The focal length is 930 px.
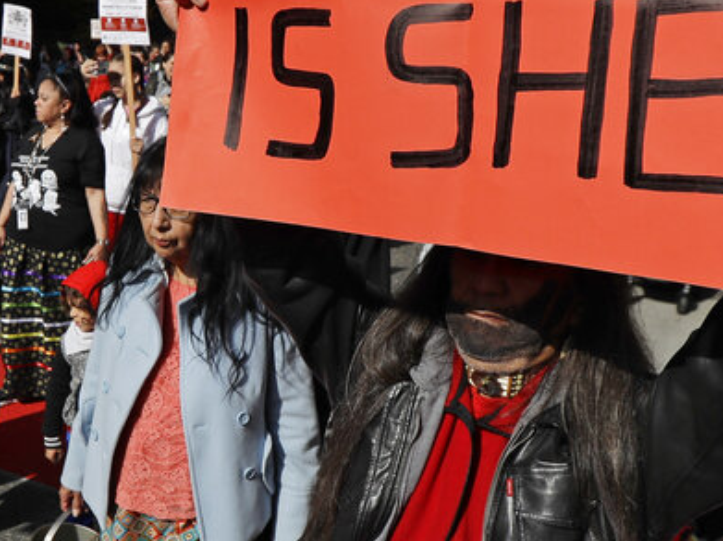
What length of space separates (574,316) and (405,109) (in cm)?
49

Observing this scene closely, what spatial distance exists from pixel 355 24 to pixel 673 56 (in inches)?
20.0

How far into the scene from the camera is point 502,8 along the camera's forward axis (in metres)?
1.61

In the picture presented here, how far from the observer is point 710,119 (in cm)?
154

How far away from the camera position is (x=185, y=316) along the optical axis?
2.49 metres

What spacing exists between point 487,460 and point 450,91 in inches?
25.8

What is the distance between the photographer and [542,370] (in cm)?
182

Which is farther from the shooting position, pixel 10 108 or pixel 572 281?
pixel 10 108

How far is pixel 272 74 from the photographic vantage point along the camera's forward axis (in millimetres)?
1764

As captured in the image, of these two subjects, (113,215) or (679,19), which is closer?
(679,19)

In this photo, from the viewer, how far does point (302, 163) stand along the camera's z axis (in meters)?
1.75

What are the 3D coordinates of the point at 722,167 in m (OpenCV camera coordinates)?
(0.51, -0.16, 1.53)

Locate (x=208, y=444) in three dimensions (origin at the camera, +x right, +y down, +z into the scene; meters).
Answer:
(-0.41, 0.45, 2.45)

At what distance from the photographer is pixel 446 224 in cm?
166

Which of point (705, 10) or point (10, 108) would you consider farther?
point (10, 108)

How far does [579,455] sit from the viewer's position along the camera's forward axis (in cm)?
170

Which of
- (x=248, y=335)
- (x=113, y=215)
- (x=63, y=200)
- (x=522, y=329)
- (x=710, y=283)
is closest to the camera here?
(x=710, y=283)

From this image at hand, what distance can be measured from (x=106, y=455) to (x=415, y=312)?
111 cm

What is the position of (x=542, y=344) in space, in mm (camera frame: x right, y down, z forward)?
(300, 124, 1792)

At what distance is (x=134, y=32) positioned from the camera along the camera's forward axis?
21.5 feet

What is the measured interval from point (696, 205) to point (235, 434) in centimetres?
134

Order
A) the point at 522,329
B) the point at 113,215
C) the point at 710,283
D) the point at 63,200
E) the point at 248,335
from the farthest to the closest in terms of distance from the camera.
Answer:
the point at 113,215 → the point at 63,200 → the point at 248,335 → the point at 522,329 → the point at 710,283

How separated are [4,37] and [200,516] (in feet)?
25.0
